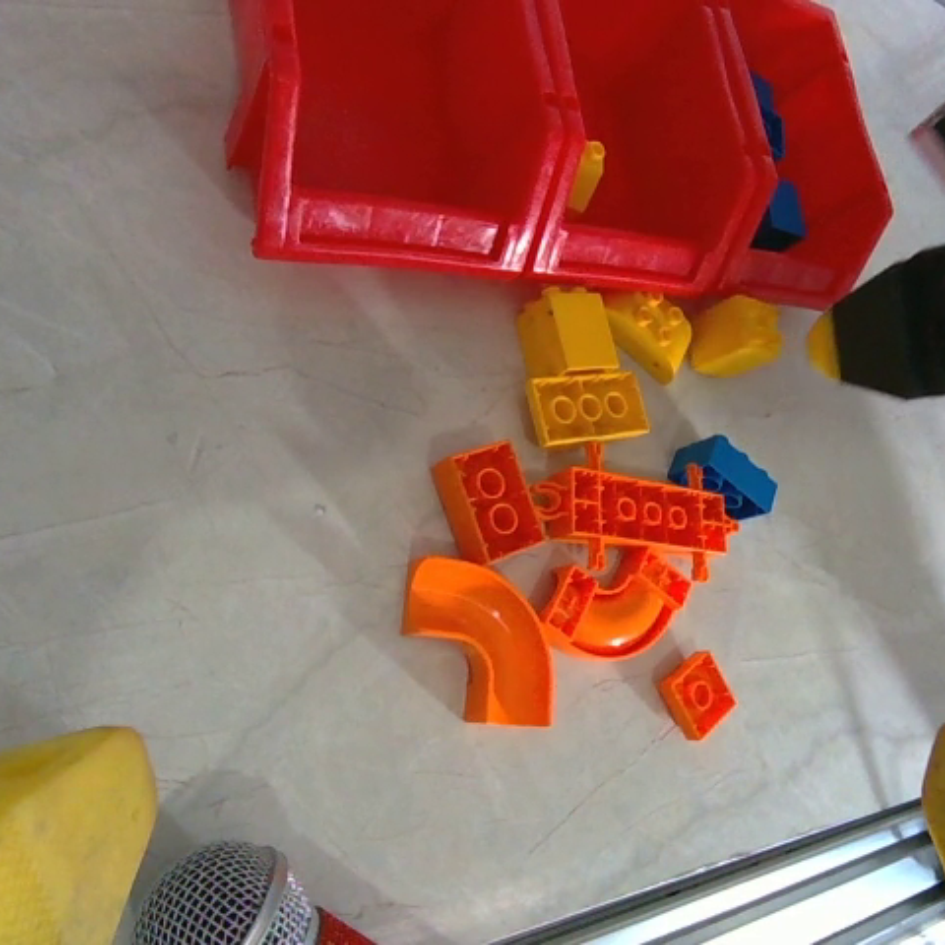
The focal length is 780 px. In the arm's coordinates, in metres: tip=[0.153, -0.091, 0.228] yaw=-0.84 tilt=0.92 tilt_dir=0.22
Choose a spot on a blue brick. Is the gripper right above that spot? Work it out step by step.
Blue brick: at (749, 491)
Going straight down, the gripper lands at: (194, 741)
Error right in the image ≈ 0.250 m
Error up in the image ≈ 0.120 m
Image right, in the arm's axes = (cos(yaw), sin(yaw)) = (cos(-0.84), sin(-0.84)) = (0.667, -0.745)
Image up, in the arm's axes = (-sin(yaw), cos(yaw)) = (0.745, 0.667)
Move = error right * image right + error up * image up = 0.250 * (0.667, -0.745) + 0.120 * (0.745, 0.667) = (0.256, -0.106) m
Target = tip + move = (0.153, -0.091) + (0.256, -0.106) = (0.409, -0.197) m
Distance to move = sqrt(0.256^2 + (-0.106)^2) = 0.277 m
Lined up (within 0.02 m)? 0.277 >= 0.02, so no
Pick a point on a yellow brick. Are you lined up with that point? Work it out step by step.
Yellow brick: at (735, 333)
Going straight down, the gripper lands at: (194, 741)
Error right in the image ≈ 0.245 m
Error up in the image ≈ 0.207 m
Image right, in the arm's axes = (cos(yaw), sin(yaw)) = (cos(-0.84), sin(-0.84)) = (0.667, -0.745)
Image up, in the arm's axes = (-sin(yaw), cos(yaw)) = (0.745, 0.667)
Move = error right * image right + error up * image up = 0.245 * (0.667, -0.745) + 0.207 * (0.745, 0.667) = (0.318, -0.044) m
Target = tip + move = (0.153, -0.091) + (0.318, -0.044) = (0.471, -0.135) m
Distance to move = sqrt(0.318^2 + (-0.044)^2) = 0.321 m
Lined up (within 0.02 m)? 0.321 >= 0.02, so no
